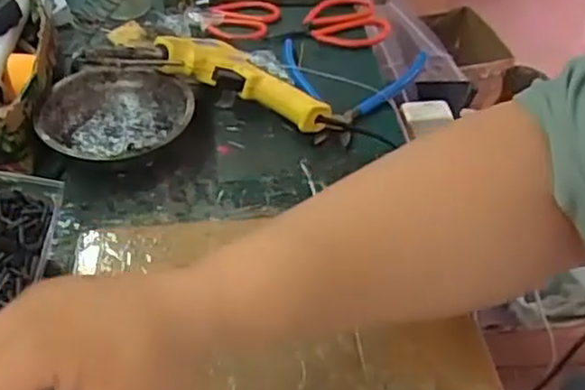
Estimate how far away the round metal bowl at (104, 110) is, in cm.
57.3
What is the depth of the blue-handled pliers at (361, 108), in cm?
58.8
